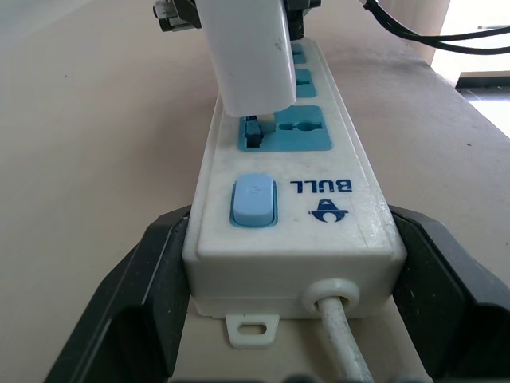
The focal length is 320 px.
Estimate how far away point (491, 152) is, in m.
0.156
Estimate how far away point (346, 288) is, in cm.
8.2
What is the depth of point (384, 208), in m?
0.088
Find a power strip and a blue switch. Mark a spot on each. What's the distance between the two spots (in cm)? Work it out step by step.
Power strip: pixel (296, 237), depth ≈ 8.1 cm
Blue switch: pixel (253, 197), depth ≈ 8.8 cm
Offset across the image ≈ 1.5 cm
Depth offset = 8.8 - 8.1 = 0.7 cm
Straight-line distance = √(offset across the image² + depth offset²) = √(1.5² + 0.7²) = 1.7 cm
